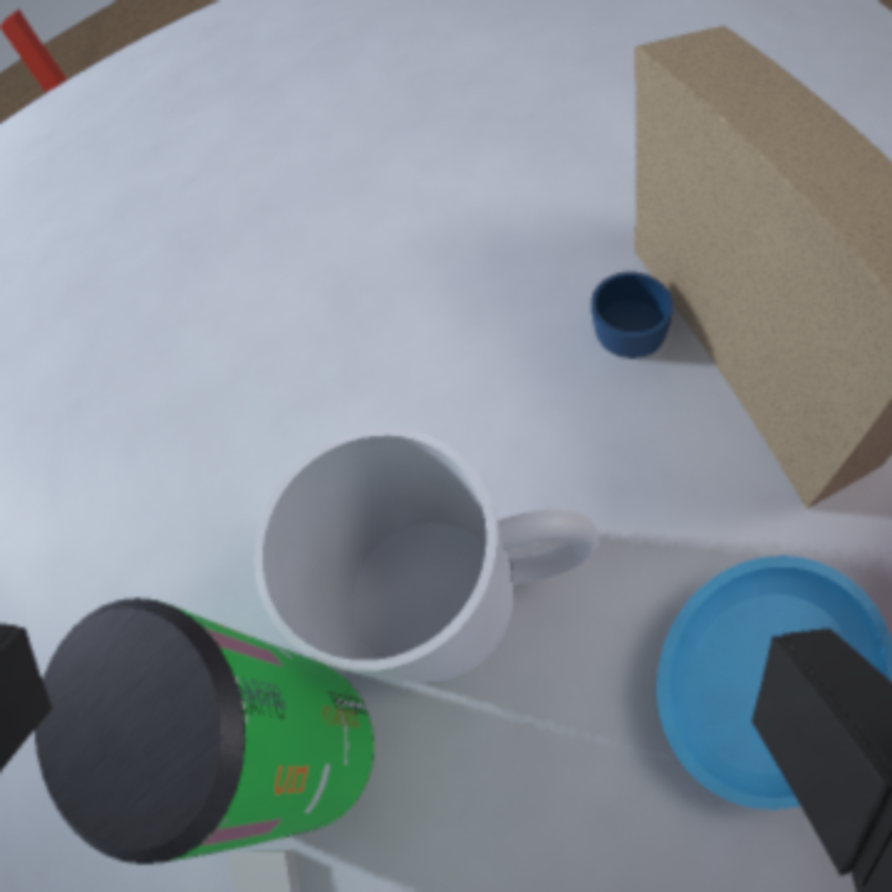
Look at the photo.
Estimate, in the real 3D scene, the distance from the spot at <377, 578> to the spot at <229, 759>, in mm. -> 129
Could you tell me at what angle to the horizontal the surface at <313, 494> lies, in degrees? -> 89
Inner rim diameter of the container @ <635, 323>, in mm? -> 32
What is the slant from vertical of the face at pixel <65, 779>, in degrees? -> 90
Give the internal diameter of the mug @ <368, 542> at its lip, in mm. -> 70
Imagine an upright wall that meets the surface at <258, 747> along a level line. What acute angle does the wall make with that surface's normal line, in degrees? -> 90
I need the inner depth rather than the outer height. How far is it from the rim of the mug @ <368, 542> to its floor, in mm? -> 74
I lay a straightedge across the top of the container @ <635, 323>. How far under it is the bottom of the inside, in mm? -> 17
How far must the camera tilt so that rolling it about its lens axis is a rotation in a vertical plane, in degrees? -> 61
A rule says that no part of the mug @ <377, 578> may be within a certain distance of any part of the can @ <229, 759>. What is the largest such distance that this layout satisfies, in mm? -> 8
